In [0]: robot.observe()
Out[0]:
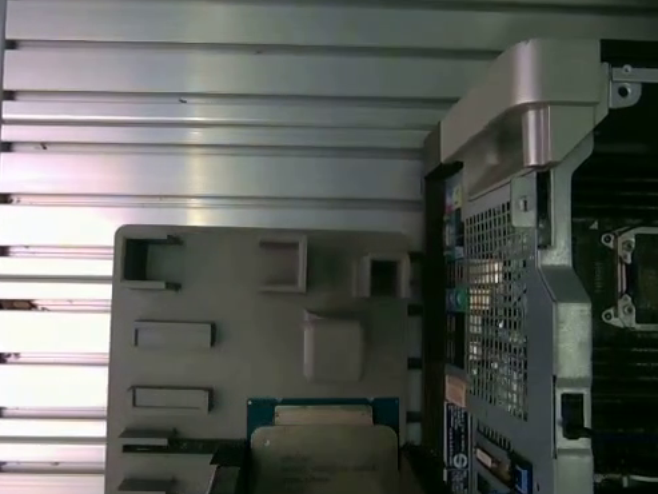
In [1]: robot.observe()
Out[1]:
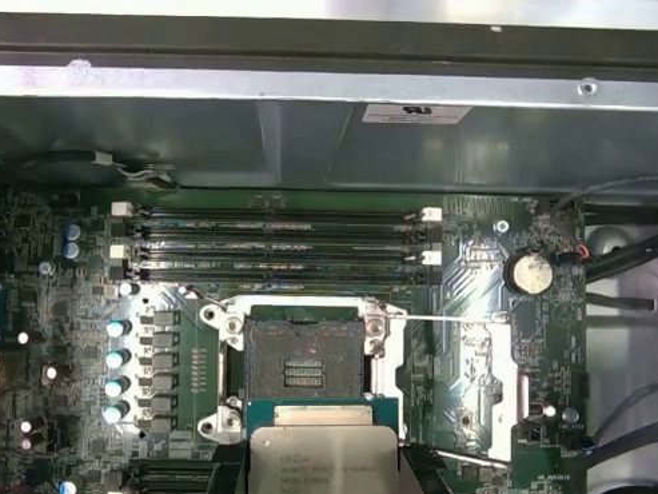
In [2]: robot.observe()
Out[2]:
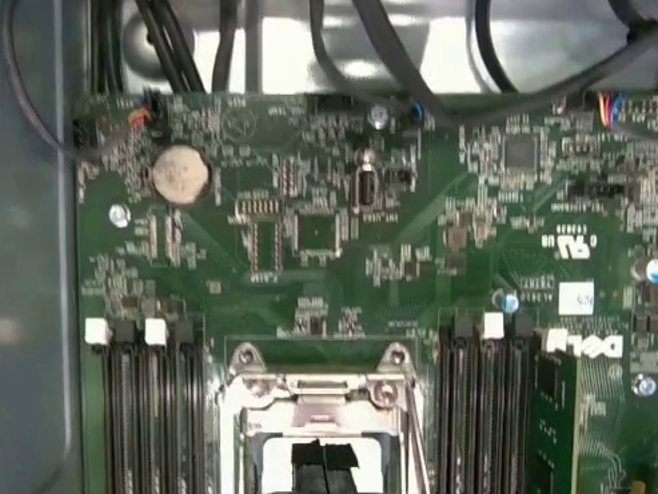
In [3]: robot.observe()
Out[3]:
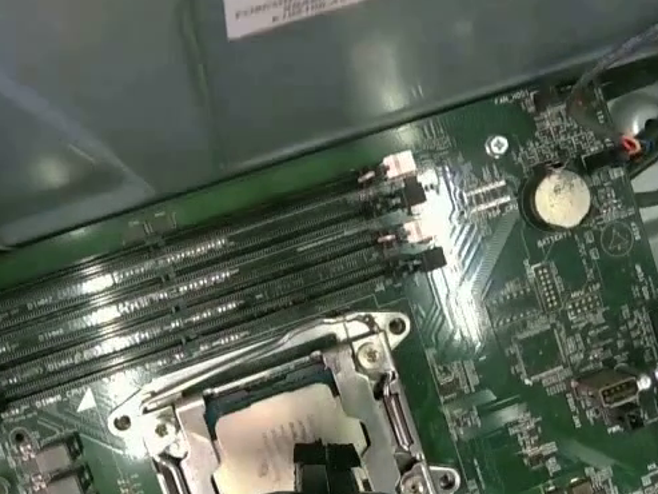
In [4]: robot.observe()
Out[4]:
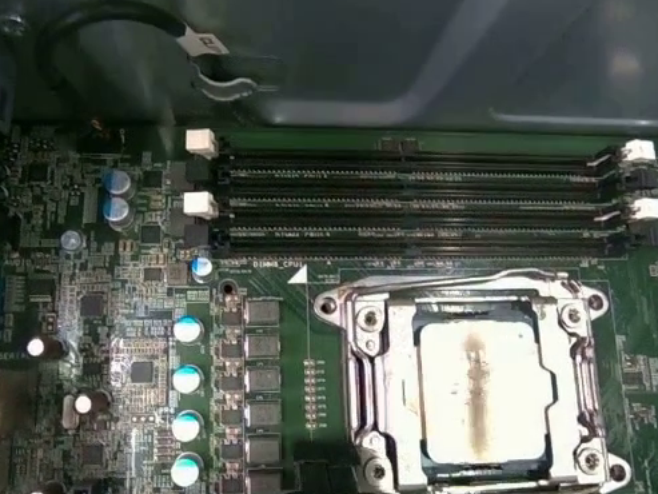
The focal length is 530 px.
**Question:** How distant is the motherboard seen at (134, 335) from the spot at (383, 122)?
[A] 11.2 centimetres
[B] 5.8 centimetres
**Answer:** A

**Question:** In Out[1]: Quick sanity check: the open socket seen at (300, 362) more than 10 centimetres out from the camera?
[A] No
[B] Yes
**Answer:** B

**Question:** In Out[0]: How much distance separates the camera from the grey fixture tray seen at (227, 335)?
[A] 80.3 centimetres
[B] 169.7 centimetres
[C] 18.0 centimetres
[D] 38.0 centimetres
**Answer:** D

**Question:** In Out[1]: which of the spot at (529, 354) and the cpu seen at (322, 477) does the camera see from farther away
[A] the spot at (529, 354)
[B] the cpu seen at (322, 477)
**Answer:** A

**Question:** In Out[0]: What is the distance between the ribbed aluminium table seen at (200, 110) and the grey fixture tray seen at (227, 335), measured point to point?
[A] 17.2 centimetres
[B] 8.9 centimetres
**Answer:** A

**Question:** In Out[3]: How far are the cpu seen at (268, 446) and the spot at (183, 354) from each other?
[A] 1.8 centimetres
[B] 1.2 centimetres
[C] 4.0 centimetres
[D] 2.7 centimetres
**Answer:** C

